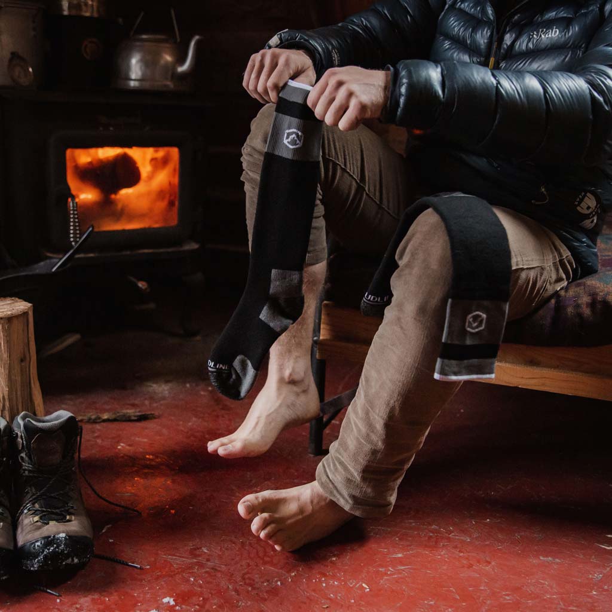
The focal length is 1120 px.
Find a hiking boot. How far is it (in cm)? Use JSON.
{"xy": [49, 494], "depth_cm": 185.4}
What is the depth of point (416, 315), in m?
1.709
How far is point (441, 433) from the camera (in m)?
2.387
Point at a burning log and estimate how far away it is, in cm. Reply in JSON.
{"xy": [110, 173], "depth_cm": 272.6}
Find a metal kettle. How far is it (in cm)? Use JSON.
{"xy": [153, 61], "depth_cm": 265.4}
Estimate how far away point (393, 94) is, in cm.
165.5
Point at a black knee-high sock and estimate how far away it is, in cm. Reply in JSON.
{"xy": [274, 245], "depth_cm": 187.0}
